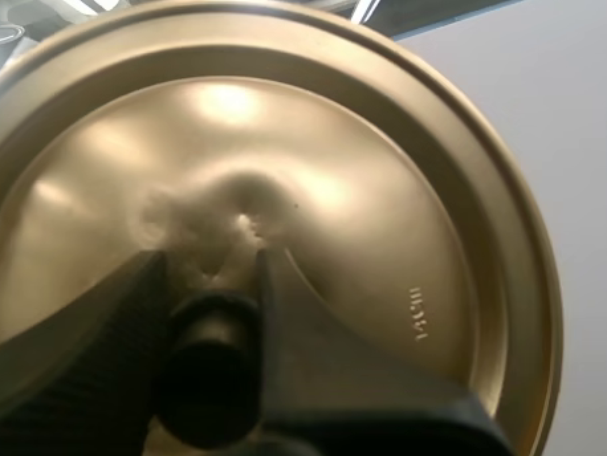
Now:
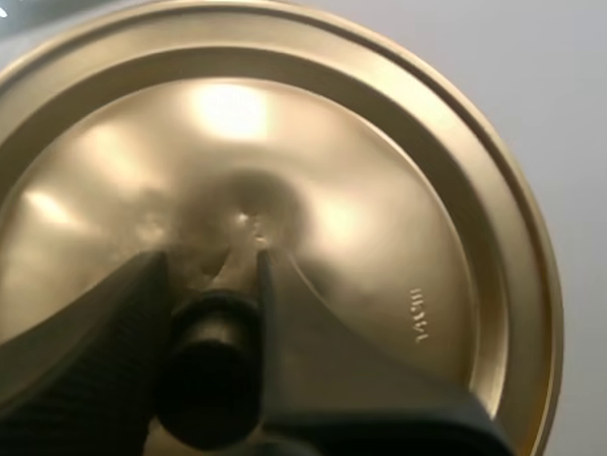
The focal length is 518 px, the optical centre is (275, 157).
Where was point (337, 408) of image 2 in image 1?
on the gripper
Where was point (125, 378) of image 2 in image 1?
on the gripper
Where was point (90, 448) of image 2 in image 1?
on the gripper
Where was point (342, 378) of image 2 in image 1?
on the gripper
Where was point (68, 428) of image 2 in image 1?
on the gripper
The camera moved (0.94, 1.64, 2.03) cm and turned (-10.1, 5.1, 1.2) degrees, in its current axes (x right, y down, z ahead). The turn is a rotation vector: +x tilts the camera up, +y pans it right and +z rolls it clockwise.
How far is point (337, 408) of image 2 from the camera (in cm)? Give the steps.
Match in image 1: it moves with the camera, so can't triangulate
Depth ≈ 5.5 cm
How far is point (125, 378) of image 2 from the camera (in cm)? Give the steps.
Match in image 1: it moves with the camera, so can't triangulate
Depth ≈ 9.5 cm
